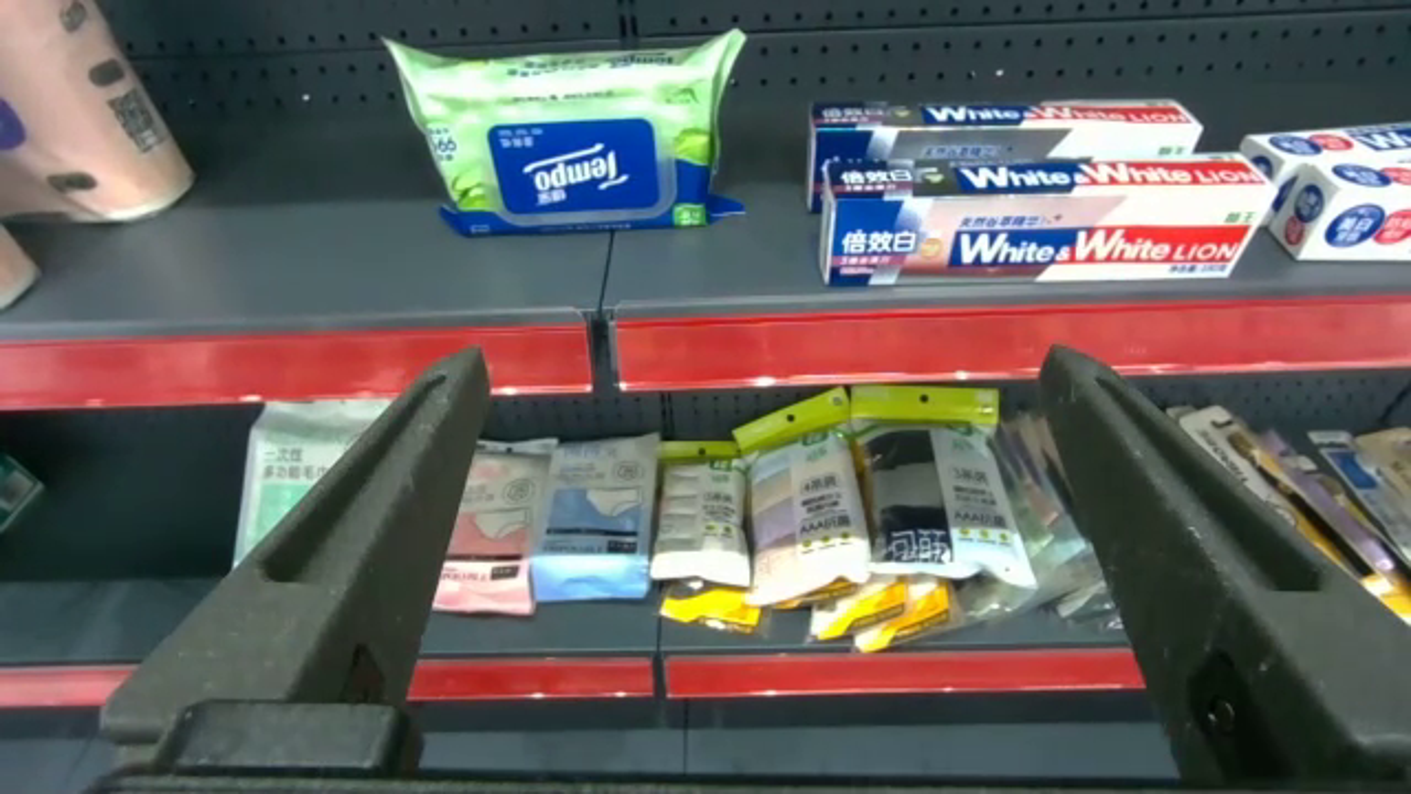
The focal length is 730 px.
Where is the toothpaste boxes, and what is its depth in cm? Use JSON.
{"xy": [1015, 188], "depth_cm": 35.9}
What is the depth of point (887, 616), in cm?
65.2
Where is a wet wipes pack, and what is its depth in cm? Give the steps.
Location: (567, 133)
Edges: (426, 136), (717, 129)
Apparent size = sqrt((717 - 426)^2 + (136 - 129)^2) = 291 px
True size ≈ 16.4 cm
Distance = focal length * true size / apparent size = 730 * 16.4 / 291 = 41.1 cm
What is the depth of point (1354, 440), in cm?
86.2
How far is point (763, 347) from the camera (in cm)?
38.4
